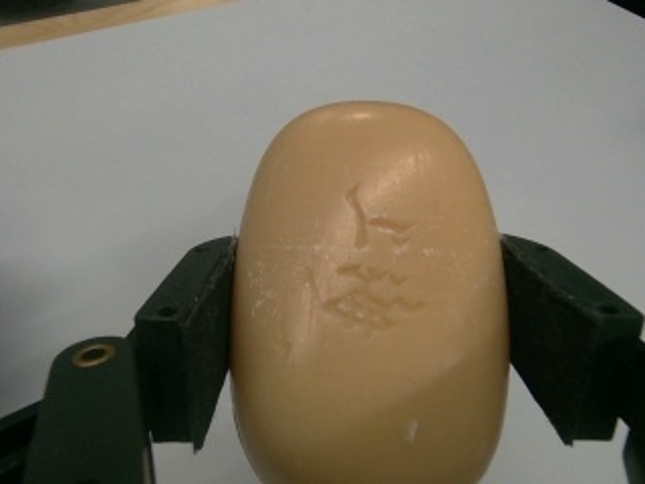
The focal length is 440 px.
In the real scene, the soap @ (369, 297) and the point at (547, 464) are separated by 6.0 inches, point to point.
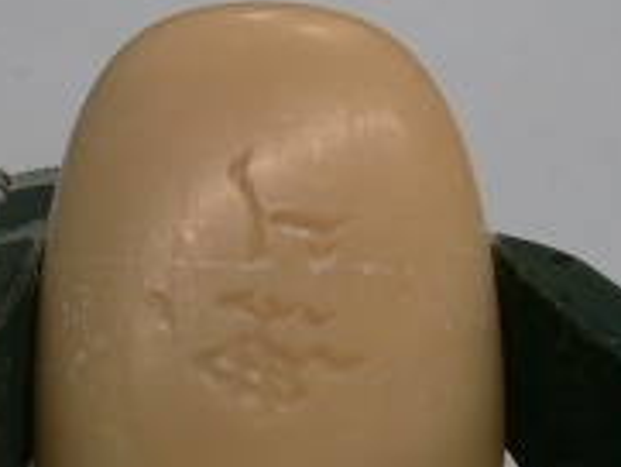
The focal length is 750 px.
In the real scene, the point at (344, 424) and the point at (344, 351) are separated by 0.3 inches, point to point.
